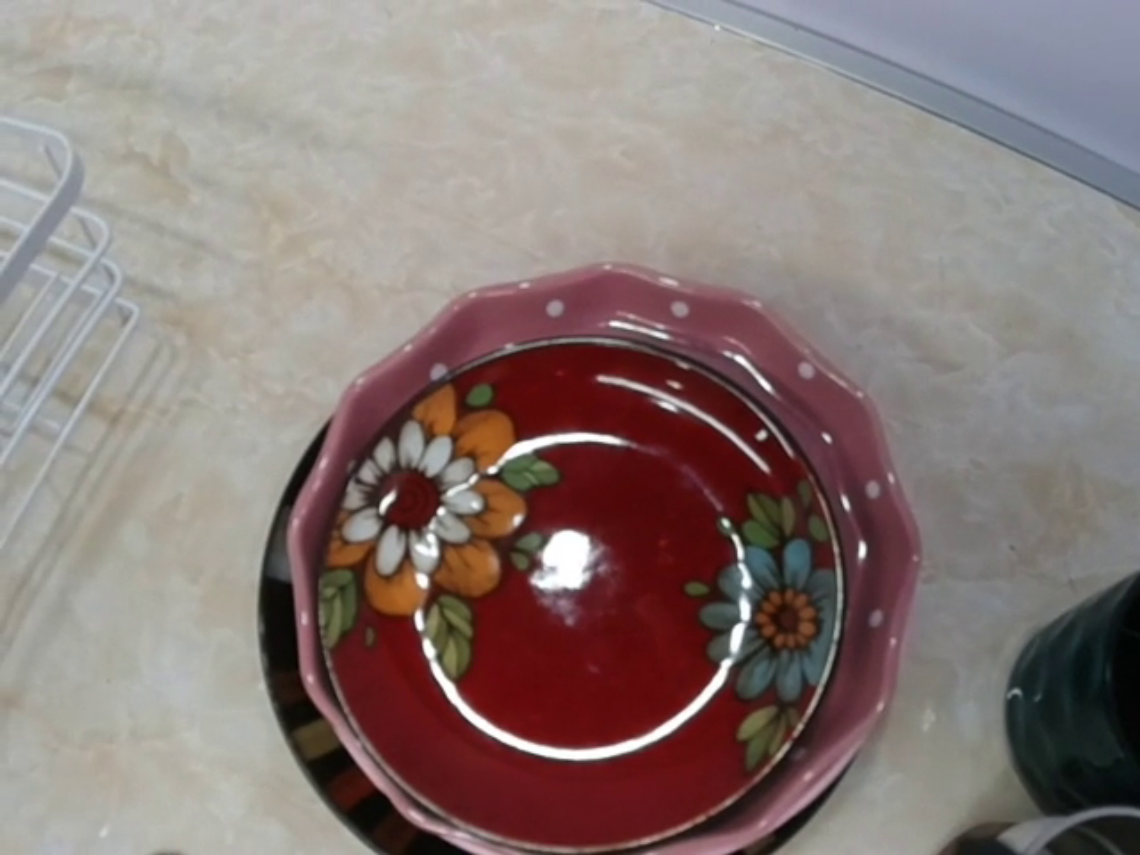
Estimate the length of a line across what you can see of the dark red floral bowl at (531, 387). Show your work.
Physical span: about 19.4 cm
Edge pixels: (291, 558), (916, 558)
Apparent span = 916 - 291 = 625 px
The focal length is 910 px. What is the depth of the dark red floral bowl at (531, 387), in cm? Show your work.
Distance from the camera = focal length * physical span / apparent span = 910 * 19.4 / 625 = 28.2 cm
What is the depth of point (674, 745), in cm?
25.4
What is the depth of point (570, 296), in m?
0.31
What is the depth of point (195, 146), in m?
0.43
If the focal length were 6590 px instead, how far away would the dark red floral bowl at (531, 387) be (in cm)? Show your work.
Distance from the camera = focal length * physical span / apparent span = 6590 * 19.4 / 625 = 204.6 cm
